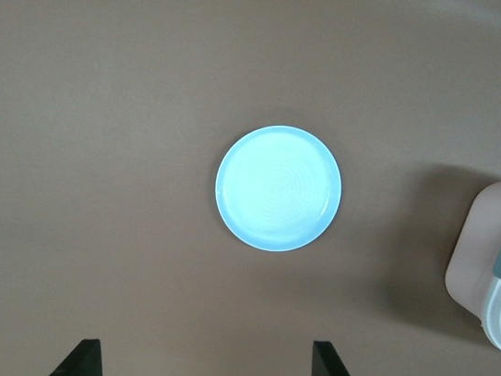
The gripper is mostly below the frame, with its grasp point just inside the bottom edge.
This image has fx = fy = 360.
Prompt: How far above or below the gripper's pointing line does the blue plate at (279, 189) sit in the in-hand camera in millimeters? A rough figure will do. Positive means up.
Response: 83

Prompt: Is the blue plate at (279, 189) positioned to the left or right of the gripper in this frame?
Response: right

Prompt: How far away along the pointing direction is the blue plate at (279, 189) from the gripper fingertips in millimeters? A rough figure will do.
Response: 388

